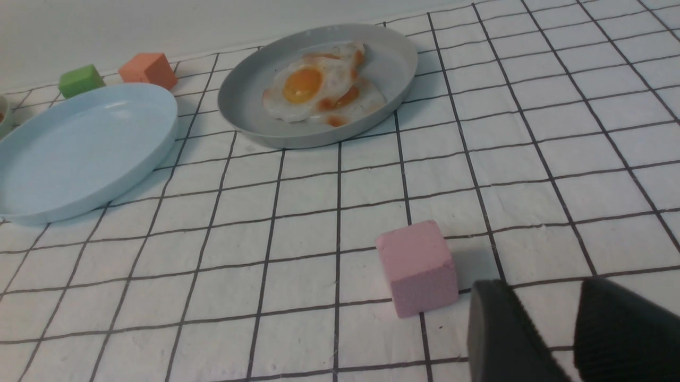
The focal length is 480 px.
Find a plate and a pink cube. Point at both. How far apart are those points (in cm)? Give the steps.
Plate: at (388, 68), depth ≈ 45.3 cm
Pink cube: at (416, 260), depth ≈ 25.2 cm
Offset in the image plane ≈ 15.6 cm
Depth offset = 45.3 − 25.2 = 20.1 cm
Straight-line distance = √(offset in the image plane² + depth offset²) = √(15.6² + 20.1²) = 25.4 cm
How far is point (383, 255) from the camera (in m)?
0.260
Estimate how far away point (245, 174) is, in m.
0.390
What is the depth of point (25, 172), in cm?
45.3
